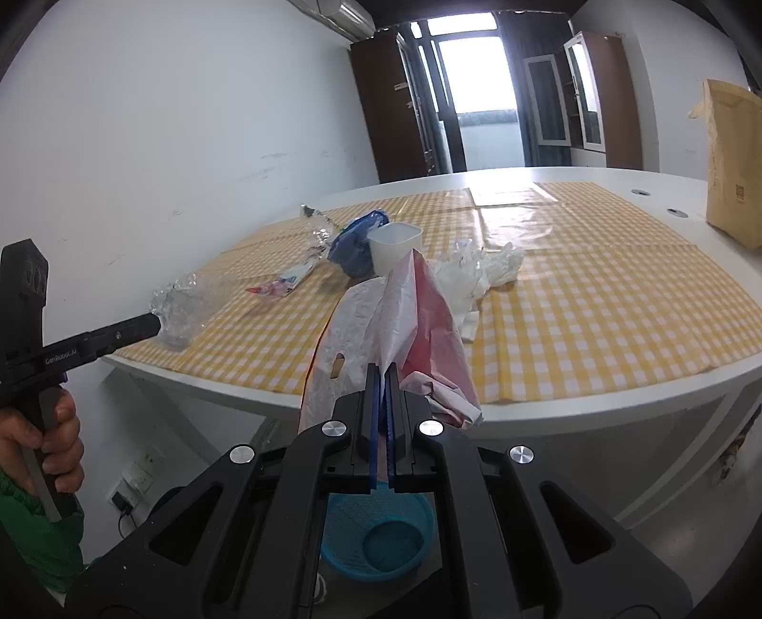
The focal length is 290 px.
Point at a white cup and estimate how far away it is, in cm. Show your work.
Position in the image: (393, 239)
Opposite edges: (371, 252), (420, 242)
Span in the image = √((420 - 371)² + (252 - 242)²) = 50 px
Actual span ≈ 6.4 cm
Distance from the camera = focal length × actual span / span in the image = 290 × 6.4 / 50 = 37.1 cm
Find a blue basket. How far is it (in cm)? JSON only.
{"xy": [376, 536], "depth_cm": 67.6}
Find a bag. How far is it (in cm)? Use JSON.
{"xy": [395, 319], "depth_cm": 12.9}
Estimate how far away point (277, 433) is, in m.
1.110
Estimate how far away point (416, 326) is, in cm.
13.2
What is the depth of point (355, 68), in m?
1.972
